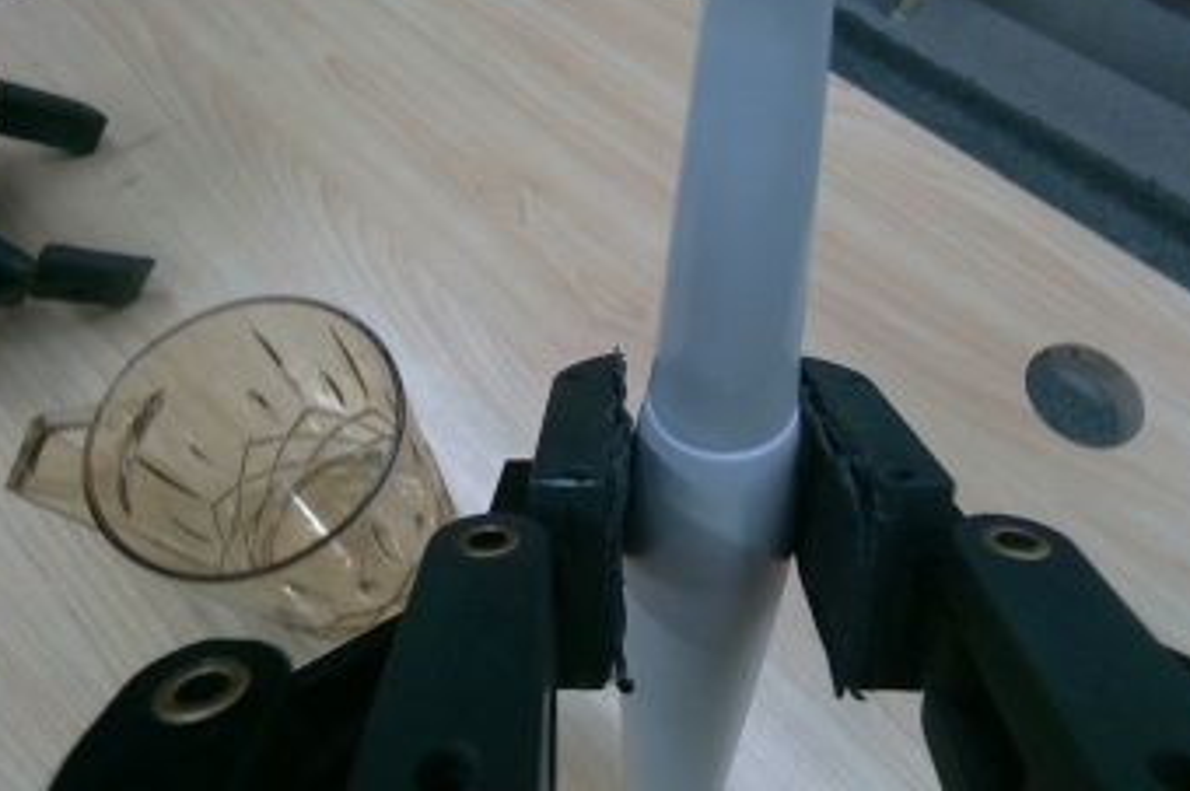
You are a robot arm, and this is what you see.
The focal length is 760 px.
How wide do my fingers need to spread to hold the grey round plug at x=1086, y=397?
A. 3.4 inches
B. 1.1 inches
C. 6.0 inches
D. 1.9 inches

D

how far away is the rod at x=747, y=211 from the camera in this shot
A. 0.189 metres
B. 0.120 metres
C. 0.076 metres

C

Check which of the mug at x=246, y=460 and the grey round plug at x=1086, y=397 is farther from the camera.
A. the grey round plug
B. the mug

A

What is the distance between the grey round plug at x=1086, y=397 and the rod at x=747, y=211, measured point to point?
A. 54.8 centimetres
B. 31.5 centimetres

B

